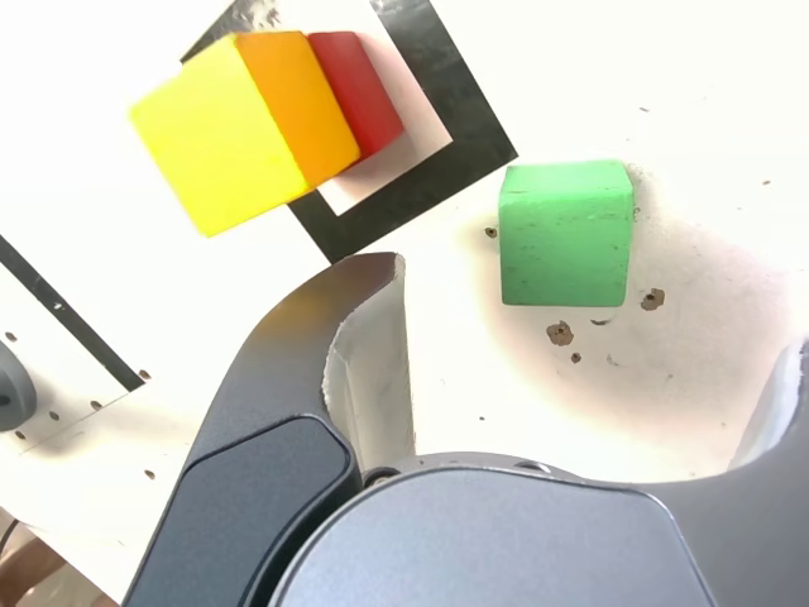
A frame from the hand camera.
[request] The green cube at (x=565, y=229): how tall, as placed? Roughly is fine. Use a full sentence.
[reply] As it sits, the green cube at (x=565, y=229) is 0.04 m tall.
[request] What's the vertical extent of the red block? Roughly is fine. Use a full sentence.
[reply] In this pose, the height of the red block is 0.04 m.
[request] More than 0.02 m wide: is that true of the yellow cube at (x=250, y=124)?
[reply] yes
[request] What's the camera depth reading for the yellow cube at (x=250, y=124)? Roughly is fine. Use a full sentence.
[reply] The range from the camera to the yellow cube at (x=250, y=124) is 0.12 m.
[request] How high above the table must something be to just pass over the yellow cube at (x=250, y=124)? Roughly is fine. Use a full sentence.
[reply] Measured up from the table, the highest point of the yellow cube at (x=250, y=124) is at 0.08 m.
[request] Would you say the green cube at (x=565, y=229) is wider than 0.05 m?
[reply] no
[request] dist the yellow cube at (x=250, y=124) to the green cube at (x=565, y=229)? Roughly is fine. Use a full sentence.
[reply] As the crow flies, the yellow cube at (x=250, y=124) to the green cube at (x=565, y=229) is 0.10 m.
